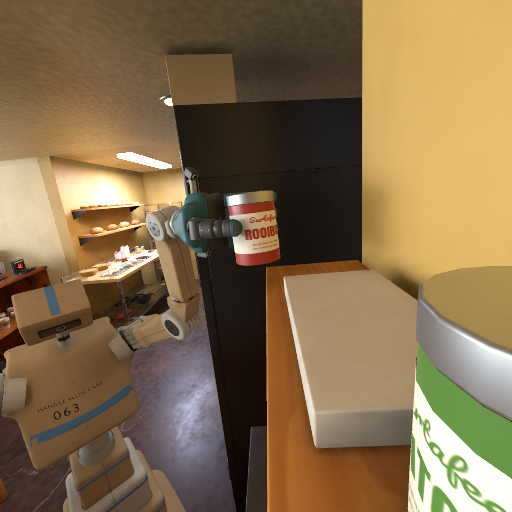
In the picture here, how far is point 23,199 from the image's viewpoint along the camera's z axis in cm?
307.1

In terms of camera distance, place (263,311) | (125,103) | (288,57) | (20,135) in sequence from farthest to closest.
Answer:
(20,135)
(125,103)
(288,57)
(263,311)

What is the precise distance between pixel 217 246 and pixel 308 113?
648 millimetres

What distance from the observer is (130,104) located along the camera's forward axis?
67.28 inches

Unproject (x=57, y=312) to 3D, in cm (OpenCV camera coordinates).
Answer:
(-60.1, 17.1, 76.6)

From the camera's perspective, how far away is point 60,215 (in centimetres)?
310.1

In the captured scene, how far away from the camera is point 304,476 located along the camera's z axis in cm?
14.3

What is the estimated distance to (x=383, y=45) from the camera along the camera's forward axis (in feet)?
1.201

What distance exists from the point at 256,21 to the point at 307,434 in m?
1.354

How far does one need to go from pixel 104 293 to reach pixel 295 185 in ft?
12.199

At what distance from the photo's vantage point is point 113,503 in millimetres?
962

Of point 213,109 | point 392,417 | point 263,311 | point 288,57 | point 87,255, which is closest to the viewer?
point 392,417

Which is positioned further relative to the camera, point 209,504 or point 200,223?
point 209,504

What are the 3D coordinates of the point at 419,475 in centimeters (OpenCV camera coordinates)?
(6.1, 8.1, 9.4)

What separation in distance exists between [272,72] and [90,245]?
3.261 m

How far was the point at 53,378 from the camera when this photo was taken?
2.686 feet

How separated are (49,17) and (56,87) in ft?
2.032

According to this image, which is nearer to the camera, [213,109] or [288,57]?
[213,109]

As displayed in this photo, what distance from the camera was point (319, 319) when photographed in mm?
258

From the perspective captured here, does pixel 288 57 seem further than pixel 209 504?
No

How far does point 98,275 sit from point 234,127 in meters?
3.026

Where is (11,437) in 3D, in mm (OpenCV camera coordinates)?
(-1940, 1440, 2009)

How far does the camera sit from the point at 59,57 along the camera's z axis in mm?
1122
